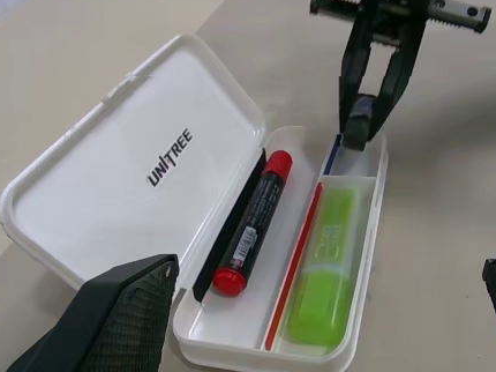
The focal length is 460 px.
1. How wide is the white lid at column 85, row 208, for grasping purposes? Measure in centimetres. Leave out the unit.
8.7
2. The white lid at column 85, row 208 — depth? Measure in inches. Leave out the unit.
7.9
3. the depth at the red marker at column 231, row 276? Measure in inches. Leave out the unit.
9.2
